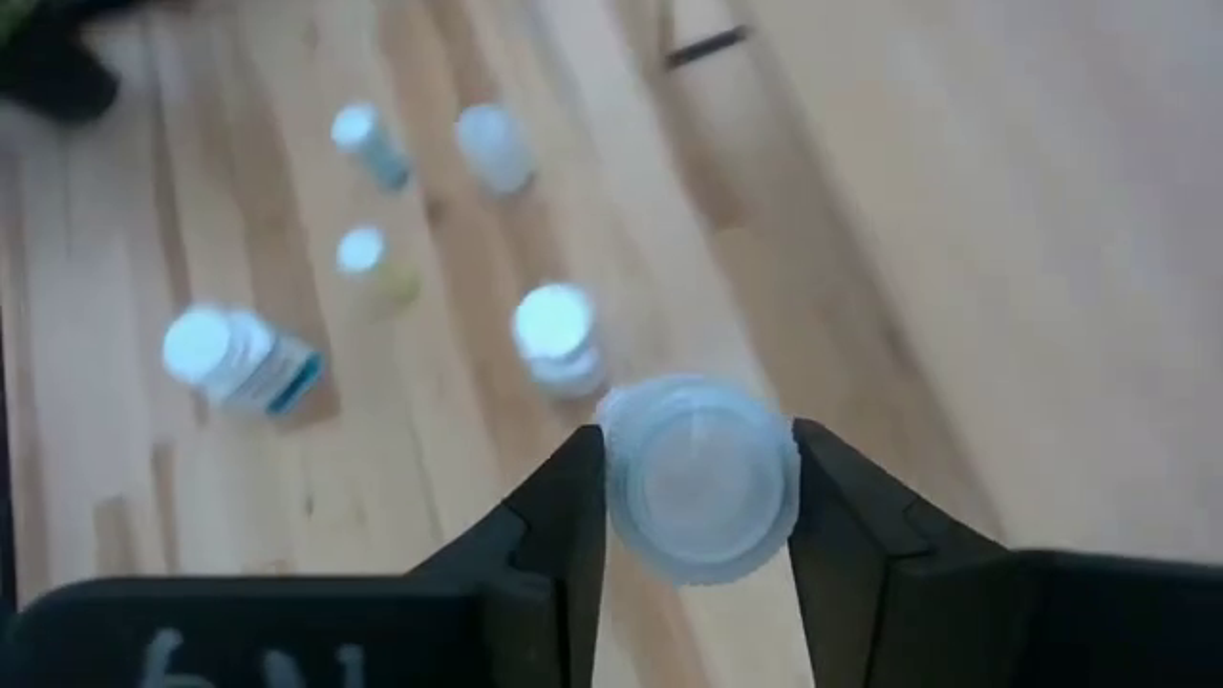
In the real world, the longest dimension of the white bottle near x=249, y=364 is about 8.4 centimeters.
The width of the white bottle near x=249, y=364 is 5.5 centimeters.
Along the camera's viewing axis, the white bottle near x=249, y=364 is 35.0 centimeters out.
